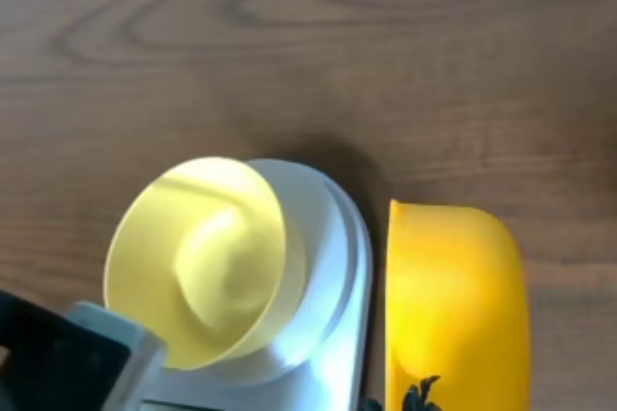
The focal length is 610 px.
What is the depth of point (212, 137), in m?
0.463
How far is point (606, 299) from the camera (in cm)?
32.4
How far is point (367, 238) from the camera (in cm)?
36.8
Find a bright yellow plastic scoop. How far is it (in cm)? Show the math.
Position in the image: (455, 301)
Edges: (387, 335), (528, 335)
Apparent span = 528 − 387 = 141 px
Real span ≈ 2.7 cm
Distance from the camera = focal length × real span ÷ apparent span = 610 × 2.7 ÷ 141 = 11.7 cm
